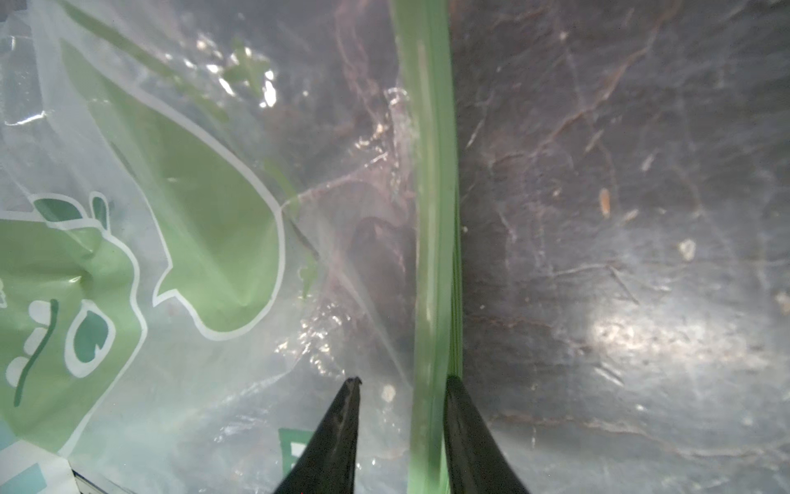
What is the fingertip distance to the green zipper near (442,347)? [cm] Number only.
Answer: 2.4
